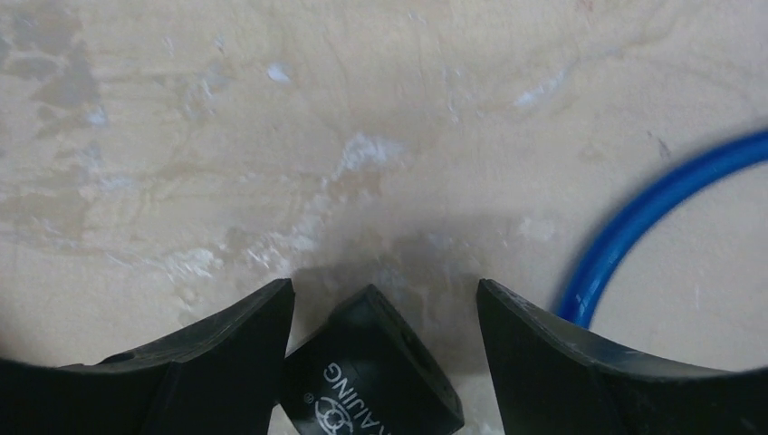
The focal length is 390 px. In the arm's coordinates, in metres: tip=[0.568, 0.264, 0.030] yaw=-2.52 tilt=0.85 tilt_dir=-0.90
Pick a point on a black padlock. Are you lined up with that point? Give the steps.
Black padlock: pixel (366, 385)
Where the gripper would land if it went straight down: (386, 292)
Offset right in the picture ≈ -0.005 m
Offset up in the picture ≈ -0.027 m
Picture right, in the arm's axes = (cos(yaw), sin(yaw)) = (cos(-2.52), sin(-2.52)) = (-0.813, -0.582)
Picture up, in the arm's axes = (-sin(yaw), cos(yaw)) = (0.582, -0.813)
Move = offset right × picture right + offset up × picture up = -0.005 × (-0.813, -0.582) + (-0.027) × (0.582, -0.813) = (-0.012, 0.025) m
New position = tip + move = (0.568, 0.264) + (-0.012, 0.025) = (0.556, 0.289) m
Length of the move = √((-0.012)² + 0.025²) = 0.028 m
Lined up (within 0.02 m)? 0.028 ≥ 0.02, so no
